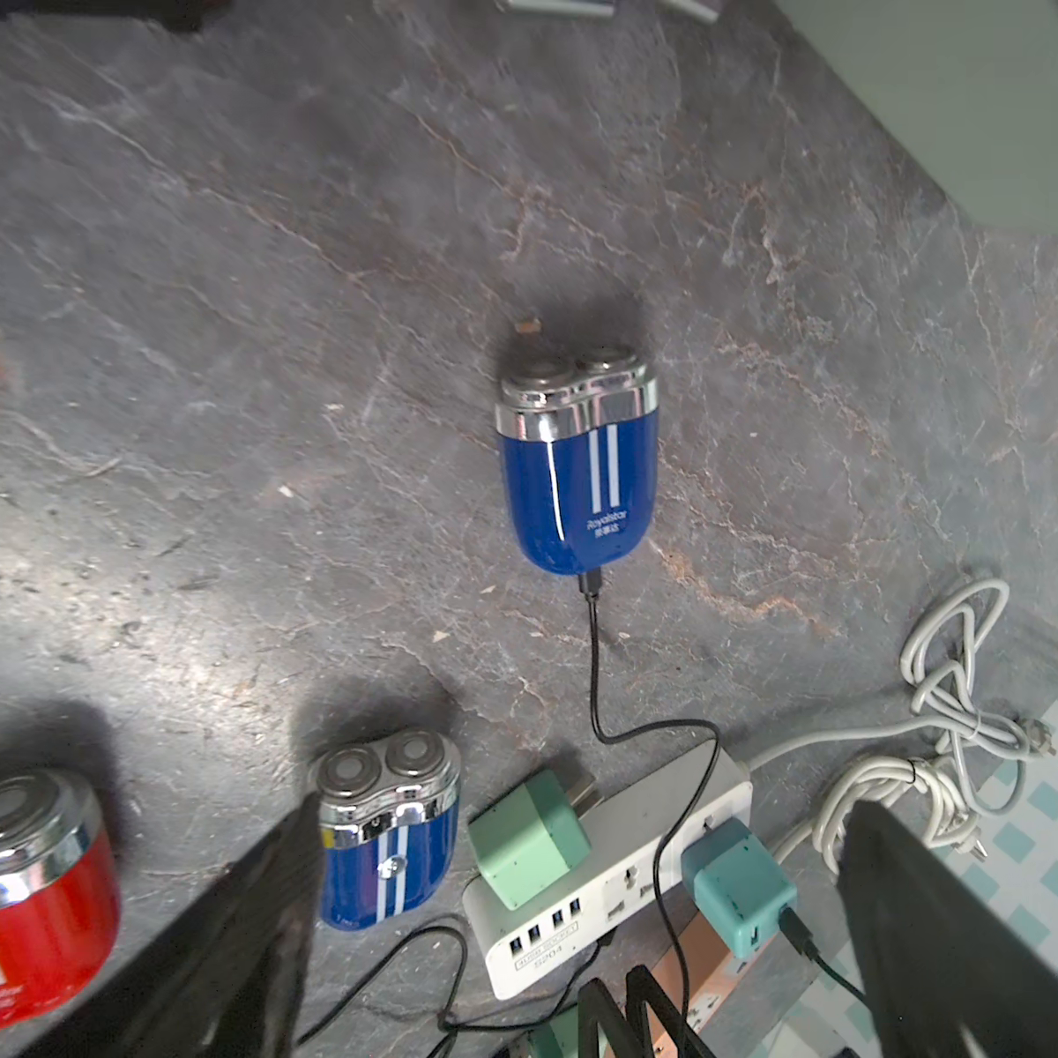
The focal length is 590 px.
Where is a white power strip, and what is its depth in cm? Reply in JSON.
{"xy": [532, 938], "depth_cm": 27.7}
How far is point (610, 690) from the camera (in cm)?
28.5
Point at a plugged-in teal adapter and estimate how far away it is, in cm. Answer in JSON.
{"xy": [738, 879], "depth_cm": 29.9}
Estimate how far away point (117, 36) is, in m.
0.125
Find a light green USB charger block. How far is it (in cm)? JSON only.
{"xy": [526, 835], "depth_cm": 25.7}
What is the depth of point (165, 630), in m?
0.175
